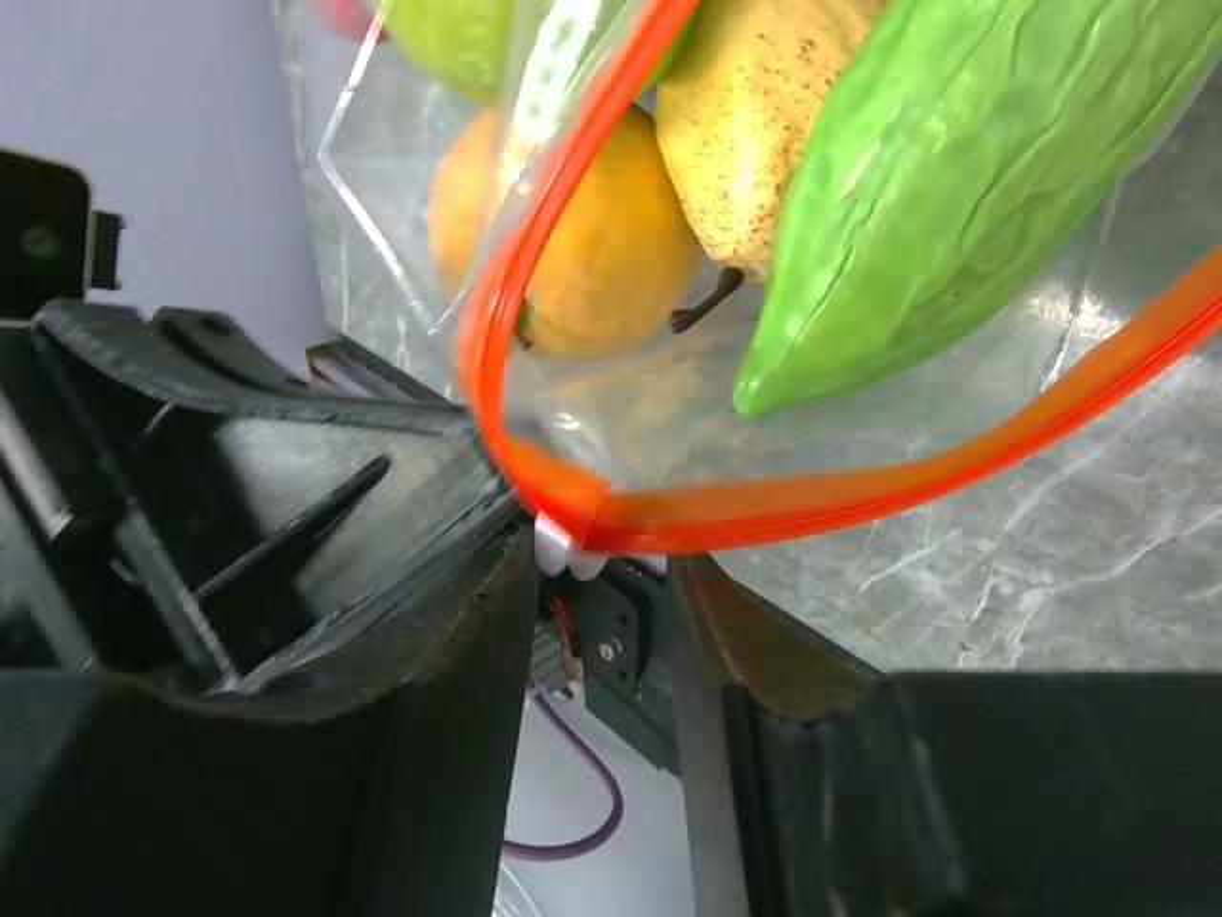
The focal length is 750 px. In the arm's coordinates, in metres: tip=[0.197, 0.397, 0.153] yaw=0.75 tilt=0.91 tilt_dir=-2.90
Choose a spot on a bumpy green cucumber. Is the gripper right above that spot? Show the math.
Bumpy green cucumber: pixel (982, 123)
Spot straight below the gripper: (948, 377)
Offset right in the picture ≈ 0.044 m
Offset up in the picture ≈ 0.078 m
Picture right, in the arm's axes = (cos(yaw), sin(yaw)) = (cos(0.75), sin(0.75)) = (0.732, 0.682)
Picture up, in the arm's axes = (-sin(yaw), cos(yaw)) = (-0.682, 0.732)
Move = offset right · picture right + offset up · picture up = 0.044 · (0.732, 0.682) + 0.078 · (-0.682, 0.732) = (-0.021, 0.087) m
Target = tip + move = (0.197, 0.397) + (-0.021, 0.087) = (0.176, 0.484) m
Length of the move = √((-0.021)² + 0.087²) = 0.089 m
Lined up (within 0.02 m)? 0.089 ≥ 0.02, so no
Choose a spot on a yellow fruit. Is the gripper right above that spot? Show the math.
Yellow fruit: pixel (621, 256)
Spot straight below the gripper: (948, 377)
Offset right in the picture ≈ -0.049 m
Offset up in the picture ≈ 0.041 m
Picture right, in the arm's axes = (cos(yaw), sin(yaw)) = (cos(0.75), sin(0.75)) = (0.732, 0.682)
Picture up, in the arm's axes = (-sin(yaw), cos(yaw)) = (-0.682, 0.732)
Move = offset right · picture right + offset up · picture up = -0.049 · (0.732, 0.682) + 0.041 · (-0.682, 0.732) = (-0.064, -0.003) m
Target = tip + move = (0.197, 0.397) + (-0.064, -0.003) = (0.133, 0.394) m
Length of the move = √((-0.064)² + (-0.003)²) = 0.064 m
Lined up (within 0.02 m)? 0.064 ≥ 0.02, so no
